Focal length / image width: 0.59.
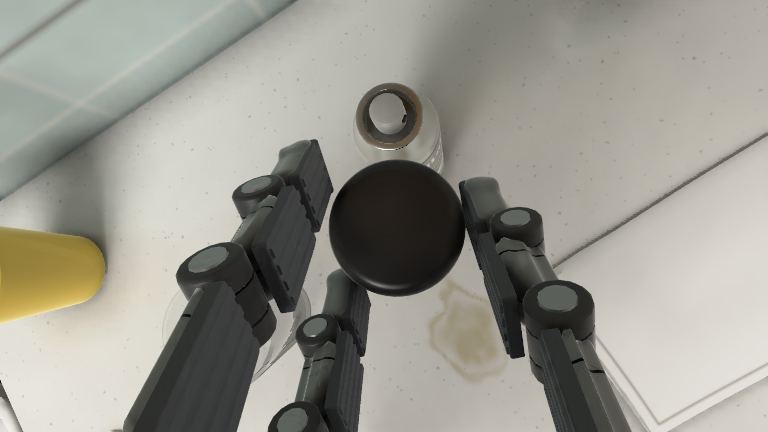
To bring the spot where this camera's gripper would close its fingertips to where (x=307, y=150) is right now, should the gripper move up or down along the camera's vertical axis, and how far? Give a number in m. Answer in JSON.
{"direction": "up", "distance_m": 0.031}

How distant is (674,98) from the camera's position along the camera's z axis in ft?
1.098

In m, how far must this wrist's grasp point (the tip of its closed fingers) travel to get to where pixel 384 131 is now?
0.081

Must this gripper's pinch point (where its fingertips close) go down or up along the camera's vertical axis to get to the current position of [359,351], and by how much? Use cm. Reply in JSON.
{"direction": "down", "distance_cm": 3.8}

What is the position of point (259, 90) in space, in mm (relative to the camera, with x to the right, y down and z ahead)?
(-103, -104, 382)

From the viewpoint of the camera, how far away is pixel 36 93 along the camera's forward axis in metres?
0.326

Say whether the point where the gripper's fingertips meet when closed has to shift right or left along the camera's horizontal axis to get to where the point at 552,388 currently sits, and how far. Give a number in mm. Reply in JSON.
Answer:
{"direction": "right", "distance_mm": 26}

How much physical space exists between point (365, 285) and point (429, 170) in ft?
0.142

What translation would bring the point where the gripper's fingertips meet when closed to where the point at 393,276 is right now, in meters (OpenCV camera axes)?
(-0.004, 0.009, -0.005)

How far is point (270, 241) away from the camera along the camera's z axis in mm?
103

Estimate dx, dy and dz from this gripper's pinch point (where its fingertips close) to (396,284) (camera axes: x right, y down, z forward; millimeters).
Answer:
(-3, 12, -5)

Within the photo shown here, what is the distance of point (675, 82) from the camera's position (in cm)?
33.5

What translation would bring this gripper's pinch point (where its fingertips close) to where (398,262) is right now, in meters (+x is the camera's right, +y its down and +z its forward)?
(-0.002, 0.004, -0.005)

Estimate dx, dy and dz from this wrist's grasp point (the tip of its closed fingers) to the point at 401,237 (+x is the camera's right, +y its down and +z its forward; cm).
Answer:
(-0.1, -0.4, -0.5)

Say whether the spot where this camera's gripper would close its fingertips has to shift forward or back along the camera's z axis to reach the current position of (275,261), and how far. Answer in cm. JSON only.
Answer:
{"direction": "back", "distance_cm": 5.0}

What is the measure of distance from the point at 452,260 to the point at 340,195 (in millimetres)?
43

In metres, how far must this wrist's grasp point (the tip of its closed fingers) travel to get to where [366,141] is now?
0.082

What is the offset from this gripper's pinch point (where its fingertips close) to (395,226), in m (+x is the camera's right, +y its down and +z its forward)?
(-0.003, -0.007, -0.004)

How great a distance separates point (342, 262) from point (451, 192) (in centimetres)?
4.2

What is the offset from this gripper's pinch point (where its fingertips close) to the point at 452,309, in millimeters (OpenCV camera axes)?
(45, 60, 194)
